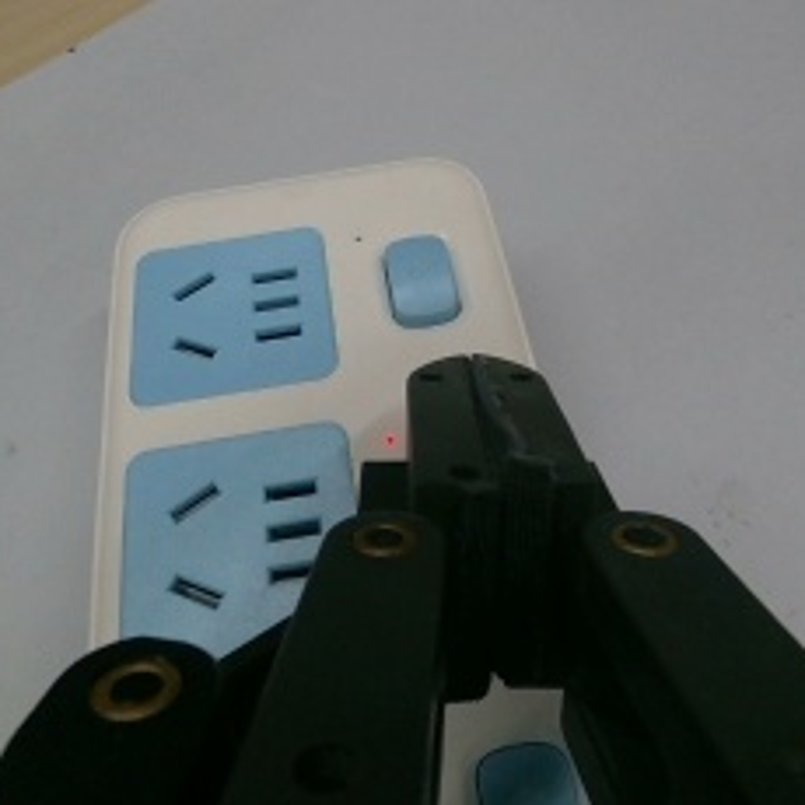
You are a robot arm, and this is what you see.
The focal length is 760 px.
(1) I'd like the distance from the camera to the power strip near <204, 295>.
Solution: That's 133 mm.
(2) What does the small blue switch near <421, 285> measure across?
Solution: 12 mm, roughly.
